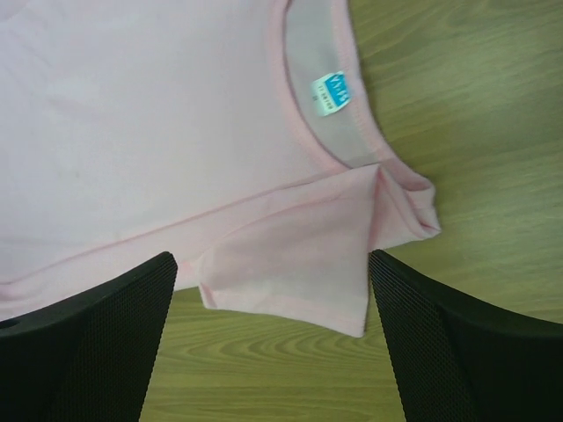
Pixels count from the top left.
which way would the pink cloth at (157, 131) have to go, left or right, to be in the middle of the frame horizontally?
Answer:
right
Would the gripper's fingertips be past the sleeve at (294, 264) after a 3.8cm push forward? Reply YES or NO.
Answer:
NO
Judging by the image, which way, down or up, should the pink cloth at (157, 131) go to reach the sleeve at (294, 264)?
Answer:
down
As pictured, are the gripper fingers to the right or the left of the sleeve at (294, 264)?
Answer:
left
